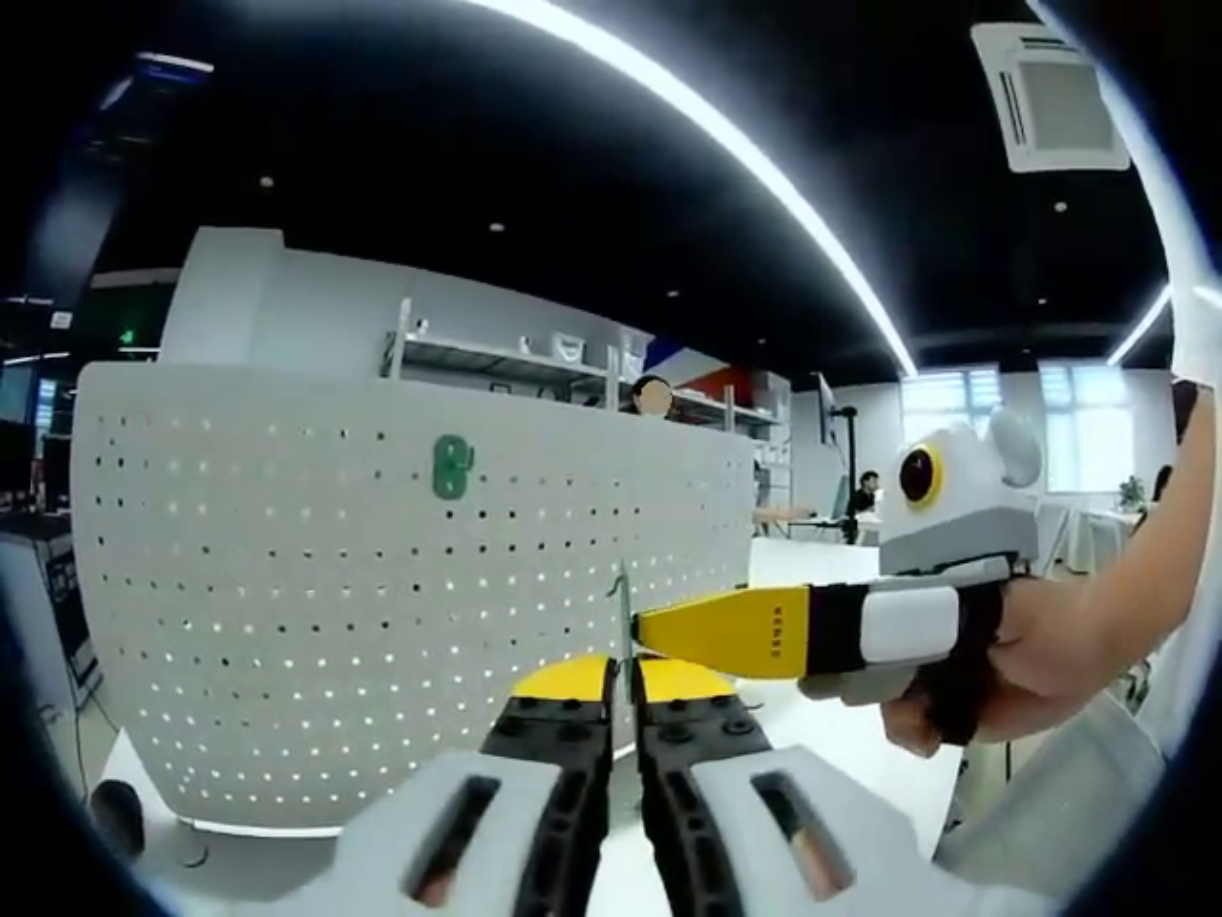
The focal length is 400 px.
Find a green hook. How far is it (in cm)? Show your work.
Location: (451, 465)
Opposite edges: (450, 500), (455, 437)
Size in the image = sqrt((455 - 450)^2 + (500 - 437)^2) = 63 px
Physical size: about 4.4 cm
Distance from the camera = focal length * physical size / size in the image = 400 * 4.4 / 63 = 27.9 cm
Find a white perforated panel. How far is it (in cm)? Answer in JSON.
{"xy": [380, 612], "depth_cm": 22.8}
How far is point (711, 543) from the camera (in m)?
0.461
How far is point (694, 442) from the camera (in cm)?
43.9
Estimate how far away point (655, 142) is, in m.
1.672
